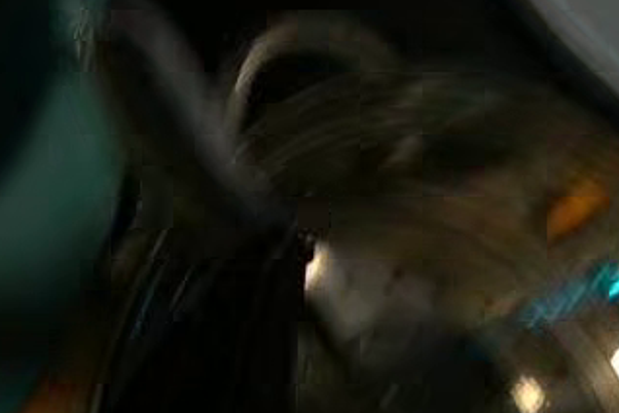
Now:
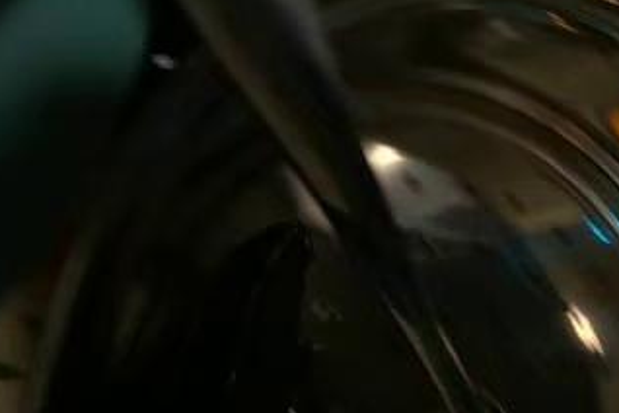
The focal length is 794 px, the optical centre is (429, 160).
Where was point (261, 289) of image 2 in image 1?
on the gripper
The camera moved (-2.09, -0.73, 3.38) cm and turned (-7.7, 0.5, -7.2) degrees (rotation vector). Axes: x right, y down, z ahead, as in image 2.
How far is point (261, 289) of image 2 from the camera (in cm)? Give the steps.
Match in image 1: it moves with the camera, so can't triangulate
Estimated depth: about 8.6 cm
